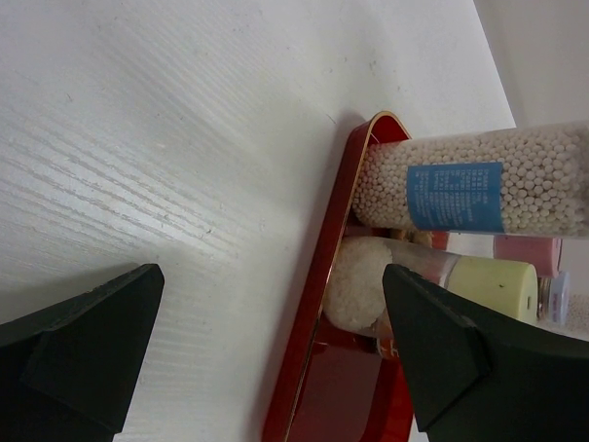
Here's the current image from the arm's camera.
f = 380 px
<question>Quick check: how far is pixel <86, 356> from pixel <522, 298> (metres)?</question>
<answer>0.177m</answer>
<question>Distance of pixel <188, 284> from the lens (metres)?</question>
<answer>0.167m.</answer>
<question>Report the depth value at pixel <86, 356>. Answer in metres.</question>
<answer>0.096m, roughly.</answer>
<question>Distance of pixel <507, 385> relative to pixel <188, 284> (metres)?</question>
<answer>That's roughly 0.133m.</answer>
